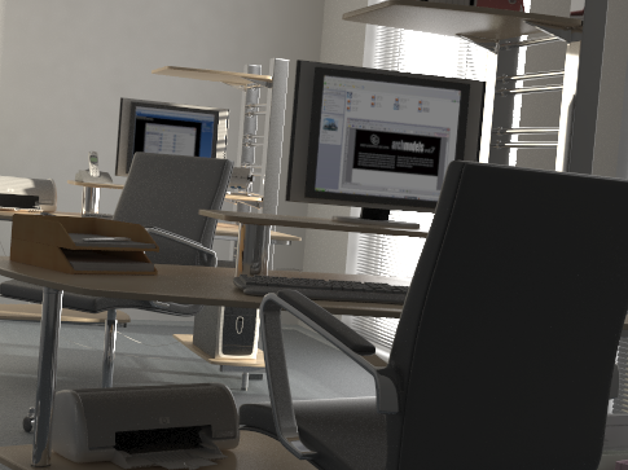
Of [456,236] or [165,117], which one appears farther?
[165,117]

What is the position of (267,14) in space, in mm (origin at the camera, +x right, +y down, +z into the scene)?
(-292, -1413, 7491)

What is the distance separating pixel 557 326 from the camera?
2.01 metres

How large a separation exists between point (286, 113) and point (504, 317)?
18.8 ft

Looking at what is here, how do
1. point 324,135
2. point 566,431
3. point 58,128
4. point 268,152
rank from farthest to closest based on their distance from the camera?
point 58,128, point 268,152, point 324,135, point 566,431

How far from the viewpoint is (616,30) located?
14.1 feet

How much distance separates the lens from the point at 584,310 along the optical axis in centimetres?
204

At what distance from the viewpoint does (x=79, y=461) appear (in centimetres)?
276

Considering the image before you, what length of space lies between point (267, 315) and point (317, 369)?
13.0 ft

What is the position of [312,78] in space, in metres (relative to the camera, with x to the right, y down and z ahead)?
(0.00, -0.42, 3.08)

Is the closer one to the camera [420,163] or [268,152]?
[420,163]

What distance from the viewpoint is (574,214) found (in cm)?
193

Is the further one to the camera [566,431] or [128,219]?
[128,219]

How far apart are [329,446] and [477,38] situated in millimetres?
1673

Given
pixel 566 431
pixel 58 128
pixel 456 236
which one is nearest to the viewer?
pixel 456 236

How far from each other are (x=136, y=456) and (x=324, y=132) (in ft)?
3.14

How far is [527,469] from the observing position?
80.2 inches

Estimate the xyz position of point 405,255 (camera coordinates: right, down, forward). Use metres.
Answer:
(0.50, 0.11, 6.29)

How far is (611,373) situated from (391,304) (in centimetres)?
60

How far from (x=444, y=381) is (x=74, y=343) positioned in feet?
15.6

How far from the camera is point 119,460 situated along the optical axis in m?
2.77

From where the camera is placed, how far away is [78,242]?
2718 mm

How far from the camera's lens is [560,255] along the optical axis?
195 centimetres
